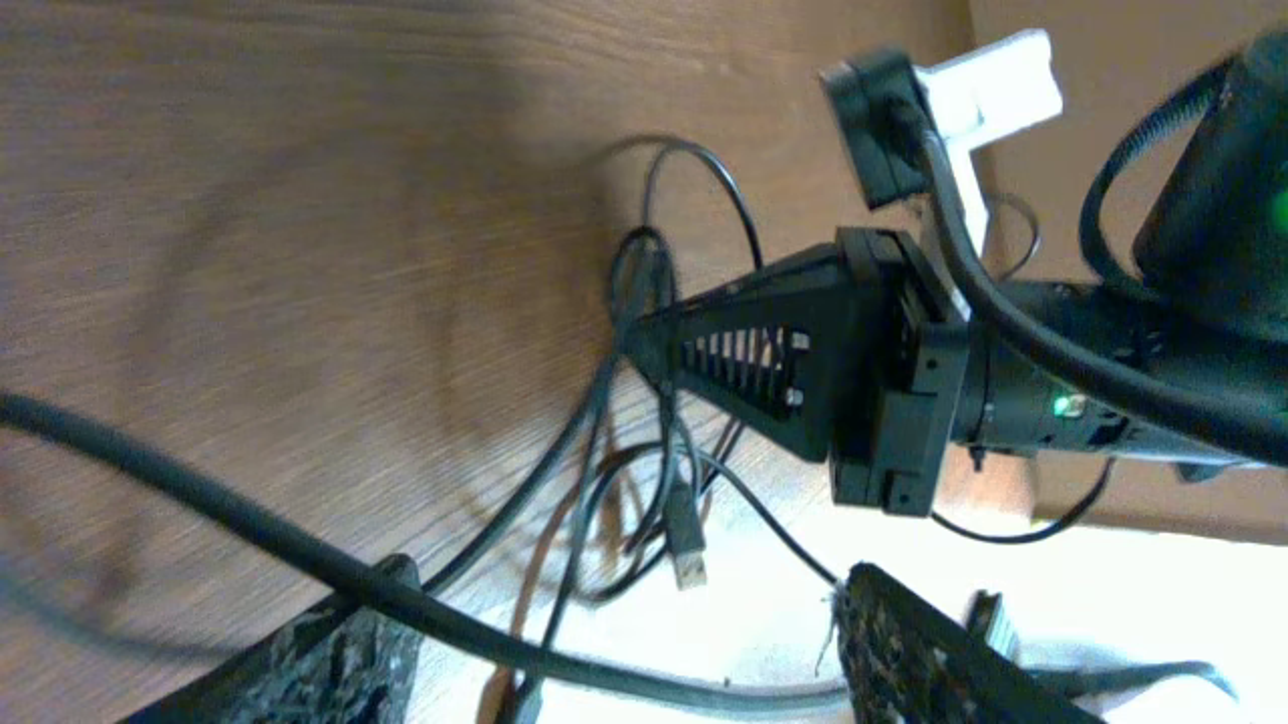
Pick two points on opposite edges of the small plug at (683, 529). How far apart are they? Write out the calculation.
True size ≈ 4.4 cm
Edge pixels: (677, 483), (691, 587)
Apparent size = √((691 − 677)² + (587 − 483)²) = 105 px
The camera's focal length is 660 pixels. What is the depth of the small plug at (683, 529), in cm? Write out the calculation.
Distance = focal length × true size ÷ apparent size = 660 × 4.4 ÷ 105 = 27.7 cm
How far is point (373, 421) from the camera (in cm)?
17.9
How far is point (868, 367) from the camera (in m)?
0.207
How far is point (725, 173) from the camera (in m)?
0.327
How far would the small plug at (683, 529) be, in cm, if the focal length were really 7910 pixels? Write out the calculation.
Distance = focal length × true size ÷ apparent size = 7910 × 4.4 ÷ 105 = 331.5 cm
